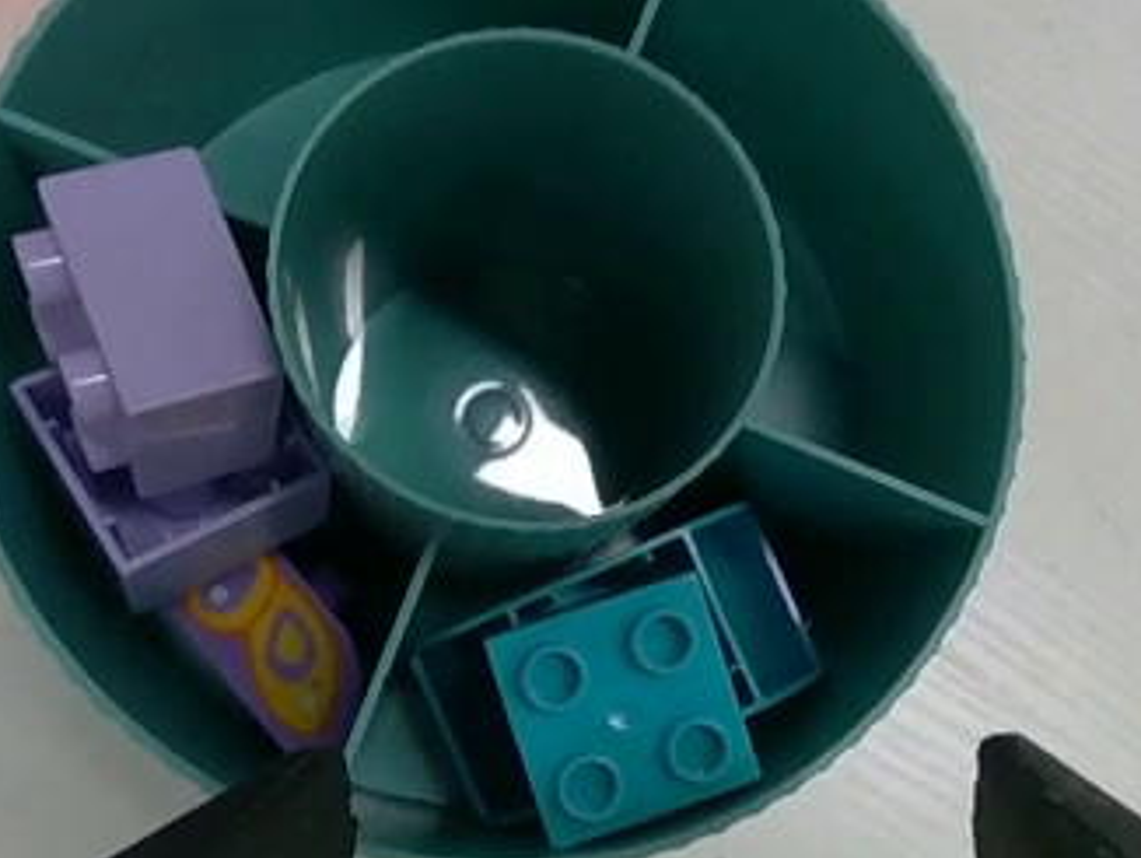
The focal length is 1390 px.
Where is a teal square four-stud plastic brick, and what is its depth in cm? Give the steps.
Location: (621, 705)
Endpoints: (520, 746), (729, 676)
Span in pixels = sqrt((729 - 520)^2 + (746 - 676)^2) = 220 px
Actual span ≈ 3.1 cm
Depth = focal length * actual span / span in pixels = 1390 * 3.1 / 220 = 19.6 cm
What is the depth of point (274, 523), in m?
0.200
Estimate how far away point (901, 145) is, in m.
0.217
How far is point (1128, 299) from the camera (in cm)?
31.7
